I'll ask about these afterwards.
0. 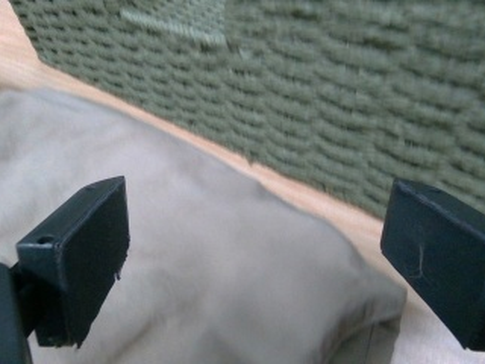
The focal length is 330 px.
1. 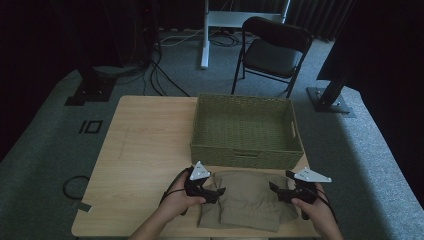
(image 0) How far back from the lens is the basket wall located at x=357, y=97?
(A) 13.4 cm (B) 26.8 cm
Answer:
A
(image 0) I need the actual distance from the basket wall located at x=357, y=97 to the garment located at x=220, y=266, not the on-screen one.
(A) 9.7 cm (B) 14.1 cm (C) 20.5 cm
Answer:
A
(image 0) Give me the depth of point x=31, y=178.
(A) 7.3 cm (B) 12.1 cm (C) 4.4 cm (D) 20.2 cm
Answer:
D
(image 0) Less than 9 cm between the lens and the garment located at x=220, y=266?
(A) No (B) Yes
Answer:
A
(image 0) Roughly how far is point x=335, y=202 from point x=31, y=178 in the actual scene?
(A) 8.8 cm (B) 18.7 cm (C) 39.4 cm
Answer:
B
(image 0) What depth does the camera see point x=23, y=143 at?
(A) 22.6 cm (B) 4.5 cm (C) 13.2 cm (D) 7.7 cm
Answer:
A
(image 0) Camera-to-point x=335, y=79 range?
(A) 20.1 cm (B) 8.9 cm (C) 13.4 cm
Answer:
C
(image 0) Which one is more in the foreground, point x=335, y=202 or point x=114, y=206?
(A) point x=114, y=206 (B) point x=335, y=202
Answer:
A
